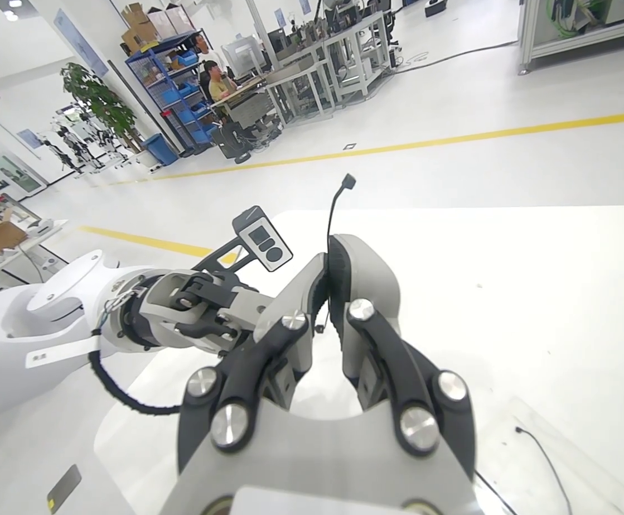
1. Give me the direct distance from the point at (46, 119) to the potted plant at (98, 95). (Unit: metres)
1.747 metres
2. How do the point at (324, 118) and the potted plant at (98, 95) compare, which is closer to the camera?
the point at (324, 118)
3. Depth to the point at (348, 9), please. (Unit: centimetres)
316.4 centimetres
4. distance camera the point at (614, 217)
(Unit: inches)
12.8 inches
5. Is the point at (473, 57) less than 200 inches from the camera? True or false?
true
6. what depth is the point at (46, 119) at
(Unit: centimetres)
505.0 centimetres
